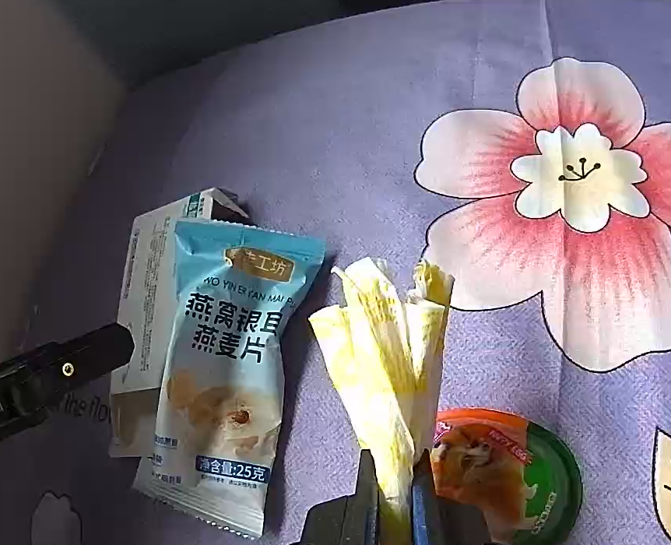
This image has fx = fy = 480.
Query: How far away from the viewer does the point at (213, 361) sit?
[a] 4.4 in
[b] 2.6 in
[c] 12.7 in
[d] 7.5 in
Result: d
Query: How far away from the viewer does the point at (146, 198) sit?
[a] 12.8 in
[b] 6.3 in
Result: a
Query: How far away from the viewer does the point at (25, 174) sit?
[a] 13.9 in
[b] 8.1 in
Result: a
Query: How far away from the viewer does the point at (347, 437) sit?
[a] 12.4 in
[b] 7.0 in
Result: b
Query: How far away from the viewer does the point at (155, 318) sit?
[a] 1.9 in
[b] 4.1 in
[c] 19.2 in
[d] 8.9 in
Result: d
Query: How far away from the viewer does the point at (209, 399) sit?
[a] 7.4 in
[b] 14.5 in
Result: a
